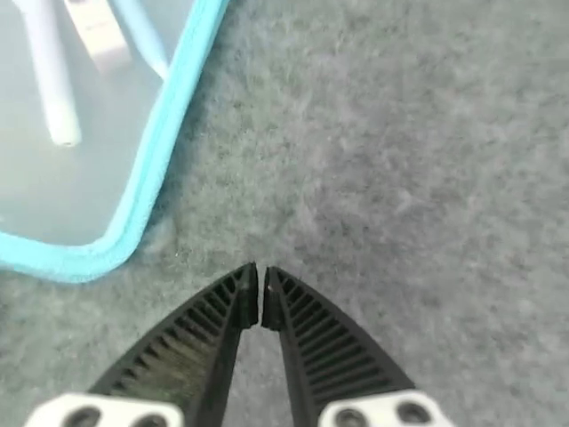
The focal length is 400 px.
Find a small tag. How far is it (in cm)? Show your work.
Position in the image: (93, 20)
Edges: (81, 39), (116, 21)
Apparent size = sqrt((116 - 81)^2 + (39 - 21)^2) = 39 px
Physical size ≈ 1.8 cm
Distance = focal length * physical size / apparent size = 400 * 1.8 / 39 = 18.5 cm
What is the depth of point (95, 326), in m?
0.168
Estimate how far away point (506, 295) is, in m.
0.207
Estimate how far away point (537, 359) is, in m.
0.206
